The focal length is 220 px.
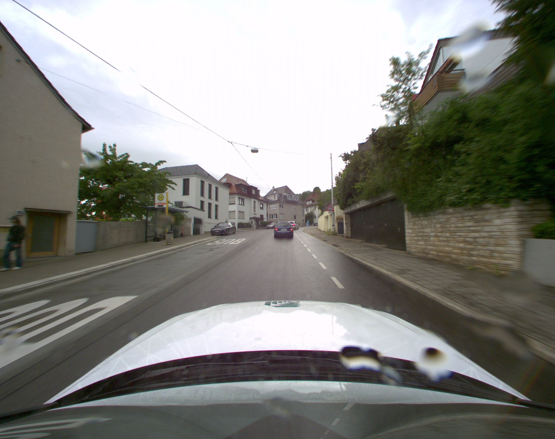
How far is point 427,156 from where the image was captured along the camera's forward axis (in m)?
8.06

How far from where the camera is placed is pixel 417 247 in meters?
8.46

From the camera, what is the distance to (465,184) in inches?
235

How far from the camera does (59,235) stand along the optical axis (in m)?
10.8

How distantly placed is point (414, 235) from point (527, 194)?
155 inches

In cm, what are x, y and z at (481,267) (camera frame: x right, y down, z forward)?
(543, 125, 568)

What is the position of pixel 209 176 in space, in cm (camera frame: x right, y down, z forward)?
(-1105, -691, 3546)

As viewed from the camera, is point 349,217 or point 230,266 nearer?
point 230,266

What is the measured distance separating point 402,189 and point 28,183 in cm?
1614

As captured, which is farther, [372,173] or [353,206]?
[353,206]

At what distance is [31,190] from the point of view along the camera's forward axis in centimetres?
977

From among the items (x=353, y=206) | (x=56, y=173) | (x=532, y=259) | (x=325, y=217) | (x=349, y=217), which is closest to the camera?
(x=532, y=259)

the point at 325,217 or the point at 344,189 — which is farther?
the point at 325,217

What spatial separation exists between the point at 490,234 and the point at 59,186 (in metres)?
17.0

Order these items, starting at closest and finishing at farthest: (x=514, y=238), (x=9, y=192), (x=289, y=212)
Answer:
(x=514, y=238) → (x=9, y=192) → (x=289, y=212)

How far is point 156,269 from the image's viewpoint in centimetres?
731

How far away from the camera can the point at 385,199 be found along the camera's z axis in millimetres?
11533

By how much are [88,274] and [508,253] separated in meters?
11.4

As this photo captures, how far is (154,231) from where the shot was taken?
17049mm

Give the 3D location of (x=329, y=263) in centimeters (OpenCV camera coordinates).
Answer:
(183, 152, 759)

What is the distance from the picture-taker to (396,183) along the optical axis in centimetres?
876

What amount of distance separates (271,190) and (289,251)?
6637 cm

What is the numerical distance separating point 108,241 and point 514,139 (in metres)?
17.8
